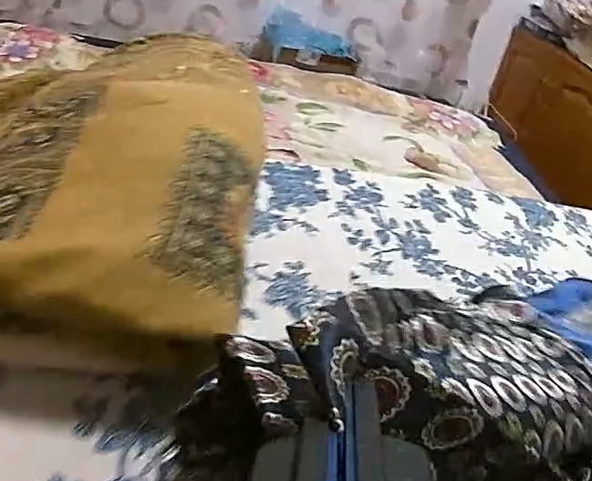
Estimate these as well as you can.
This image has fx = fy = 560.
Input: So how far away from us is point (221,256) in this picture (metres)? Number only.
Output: 0.218
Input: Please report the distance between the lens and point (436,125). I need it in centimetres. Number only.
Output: 146.2
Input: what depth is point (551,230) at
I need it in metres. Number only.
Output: 0.443
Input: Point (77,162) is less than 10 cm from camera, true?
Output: Nope
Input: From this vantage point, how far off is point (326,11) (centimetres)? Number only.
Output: 204.4
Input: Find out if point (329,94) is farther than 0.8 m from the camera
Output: Yep
